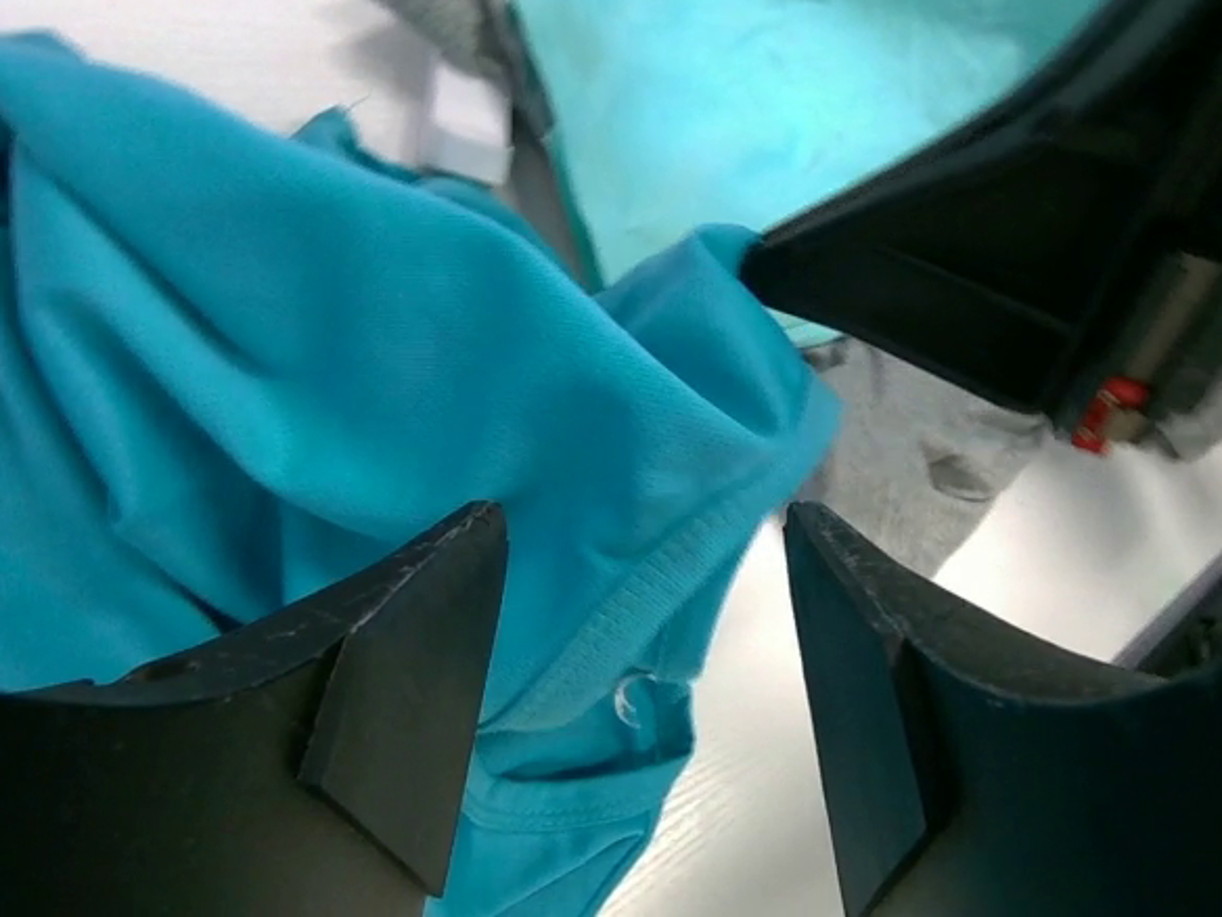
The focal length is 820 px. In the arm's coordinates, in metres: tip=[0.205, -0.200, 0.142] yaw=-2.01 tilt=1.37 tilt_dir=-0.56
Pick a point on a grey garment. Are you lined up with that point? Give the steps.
Grey garment: at (923, 457)
Going straight down, the gripper lands at: (595, 544)
Gap right in the picture ≈ 0.192 m
Gap up in the picture ≈ 0.091 m
Picture right, in the arm's axes = (cos(yaw), sin(yaw)) = (cos(-2.01), sin(-2.01)) = (-0.425, -0.905)
Picture up, in the arm's axes = (-sin(yaw), cos(yaw)) = (0.905, -0.425)
Move = gap right * picture right + gap up * picture up = 0.192 * (-0.425, -0.905) + 0.091 * (0.905, -0.425) = (0.001, -0.212) m
Goal = tip + move = (0.205, -0.200) + (0.001, -0.212) = (0.206, -0.412) m
Distance to move = sqrt(0.001^2 + (-0.212)^2) = 0.212 m
Lined up (within 0.02 m)? 0.212 >= 0.02, so no
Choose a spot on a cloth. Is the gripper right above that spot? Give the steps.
Cloth: at (281, 350)
Going straight down, the gripper lands at: (595, 544)
Gap right in the picture ≈ -0.063 m
Gap up in the picture ≈ 0.044 m
Picture right, in the arm's axes = (cos(yaw), sin(yaw)) = (cos(-2.01), sin(-2.01)) = (-0.425, -0.905)
Picture up, in the arm's axes = (-sin(yaw), cos(yaw)) = (0.905, -0.425)
Move = gap right * picture right + gap up * picture up = -0.063 * (-0.425, -0.905) + 0.044 * (0.905, -0.425) = (0.067, 0.038) m
Goal = tip + move = (0.205, -0.200) + (0.067, 0.038) = (0.272, -0.162) m
Distance to move = sqrt(0.067^2 + 0.038^2) = 0.077 m
Lined up (within 0.02 m)? 0.077 >= 0.02, so no
